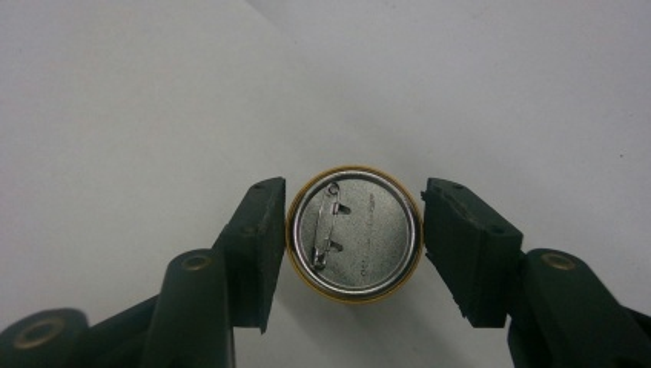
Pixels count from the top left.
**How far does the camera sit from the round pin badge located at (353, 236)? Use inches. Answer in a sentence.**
From where the picture was taken, the round pin badge located at (353, 236) is about 3.8 in away.

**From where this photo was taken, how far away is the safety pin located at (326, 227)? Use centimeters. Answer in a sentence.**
The safety pin located at (326, 227) sits 9.8 cm from the camera.

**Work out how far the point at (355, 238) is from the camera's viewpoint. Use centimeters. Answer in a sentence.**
The camera is separated from the point at (355, 238) by 9.7 cm.

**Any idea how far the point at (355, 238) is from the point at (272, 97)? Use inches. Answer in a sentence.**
The point at (272, 97) lies at a distance from the point at (355, 238) of about 3.6 in.

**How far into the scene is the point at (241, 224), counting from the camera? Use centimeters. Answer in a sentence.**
The z-distance from the camera to the point at (241, 224) is 7.5 cm.

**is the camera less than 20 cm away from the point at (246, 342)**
yes

